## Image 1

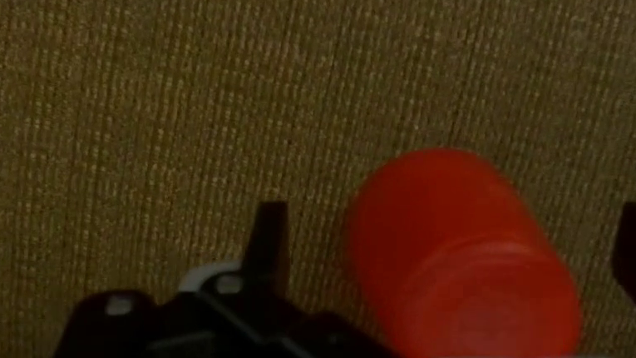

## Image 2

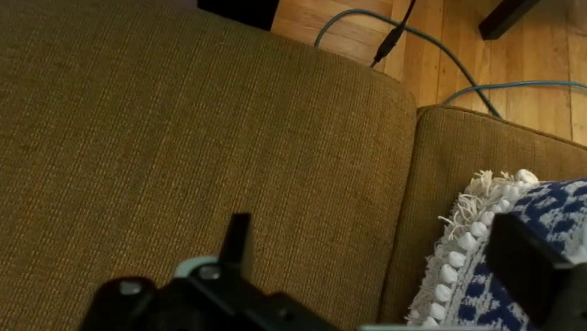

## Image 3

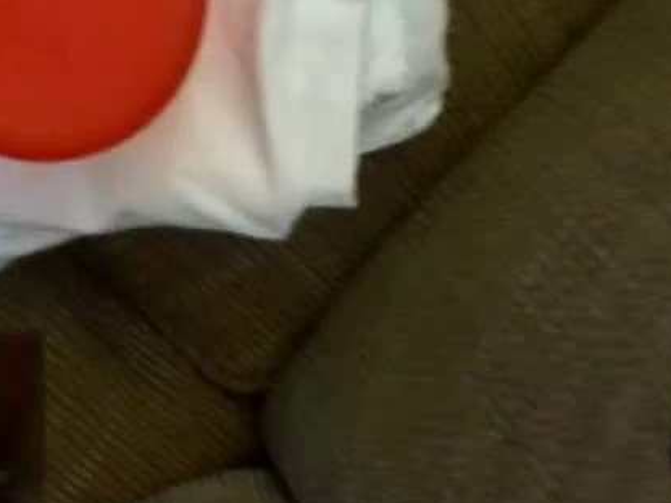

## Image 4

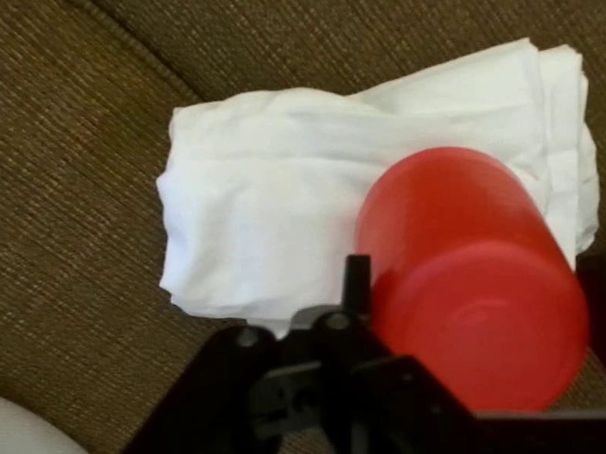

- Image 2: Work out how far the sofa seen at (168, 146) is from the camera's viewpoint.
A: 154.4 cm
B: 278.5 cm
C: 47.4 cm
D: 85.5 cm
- C
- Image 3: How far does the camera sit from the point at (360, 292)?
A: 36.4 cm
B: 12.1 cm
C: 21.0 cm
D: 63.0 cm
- A
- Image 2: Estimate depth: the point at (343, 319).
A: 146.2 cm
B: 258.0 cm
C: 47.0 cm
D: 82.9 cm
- C
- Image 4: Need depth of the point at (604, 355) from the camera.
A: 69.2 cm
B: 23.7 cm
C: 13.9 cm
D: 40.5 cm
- C
